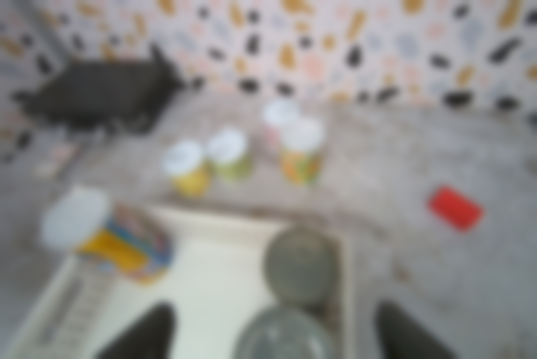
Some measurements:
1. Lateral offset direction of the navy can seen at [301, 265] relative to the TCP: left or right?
right
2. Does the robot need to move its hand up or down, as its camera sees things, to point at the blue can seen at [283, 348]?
Should be down.
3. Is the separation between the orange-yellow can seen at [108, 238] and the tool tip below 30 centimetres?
yes
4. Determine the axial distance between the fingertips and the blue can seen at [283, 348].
4.2 centimetres or so.
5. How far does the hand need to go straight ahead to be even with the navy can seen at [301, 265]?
About 9.7 centimetres.
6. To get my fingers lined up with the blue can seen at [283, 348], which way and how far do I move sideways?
Roughly 0.5 centimetres right for the blue can seen at [283, 348].
